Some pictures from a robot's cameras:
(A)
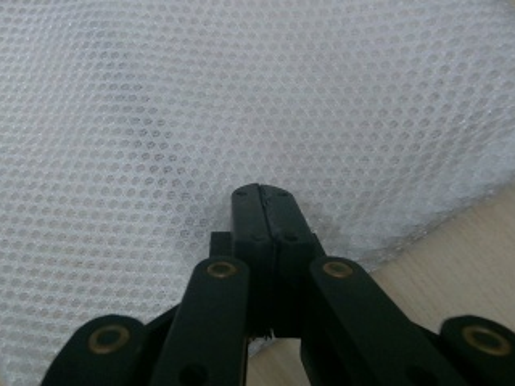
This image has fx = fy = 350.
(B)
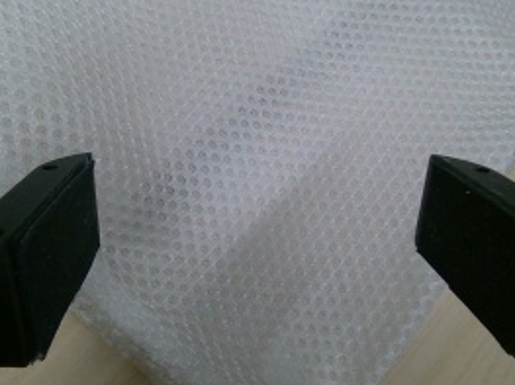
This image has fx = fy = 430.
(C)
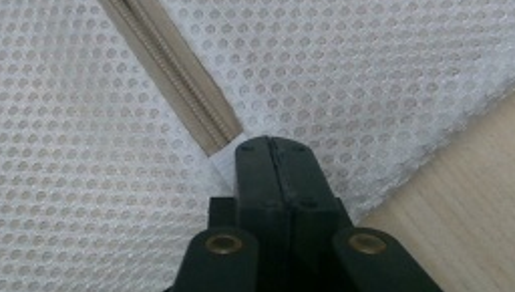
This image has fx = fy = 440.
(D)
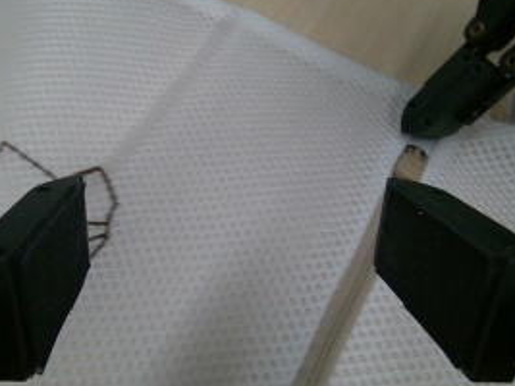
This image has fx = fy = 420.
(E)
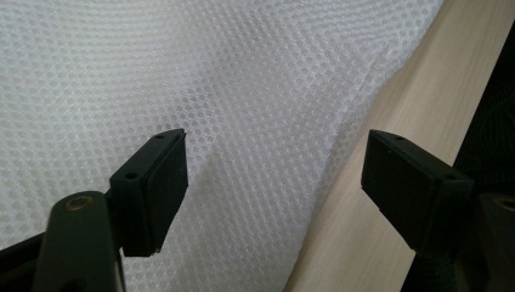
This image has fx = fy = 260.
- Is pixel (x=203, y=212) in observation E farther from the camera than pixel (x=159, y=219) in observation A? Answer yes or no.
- yes
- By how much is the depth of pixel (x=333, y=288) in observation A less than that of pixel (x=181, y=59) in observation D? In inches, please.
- 5.7 inches
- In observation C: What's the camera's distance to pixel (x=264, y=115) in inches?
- 4.3 inches
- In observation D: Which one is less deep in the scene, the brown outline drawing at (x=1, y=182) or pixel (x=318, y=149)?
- the brown outline drawing at (x=1, y=182)
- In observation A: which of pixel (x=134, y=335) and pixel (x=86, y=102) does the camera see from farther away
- pixel (x=86, y=102)
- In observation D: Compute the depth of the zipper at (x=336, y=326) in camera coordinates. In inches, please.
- 6.3 inches
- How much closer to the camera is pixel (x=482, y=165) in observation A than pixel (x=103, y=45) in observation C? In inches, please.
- 1.0 inches
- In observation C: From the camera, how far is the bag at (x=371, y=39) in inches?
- 4.5 inches
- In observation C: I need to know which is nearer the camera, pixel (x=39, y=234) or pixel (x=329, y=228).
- pixel (x=329, y=228)
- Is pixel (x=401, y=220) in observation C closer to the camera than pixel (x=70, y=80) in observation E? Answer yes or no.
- yes
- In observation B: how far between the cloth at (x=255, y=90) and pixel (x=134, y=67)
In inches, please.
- 1.7 inches
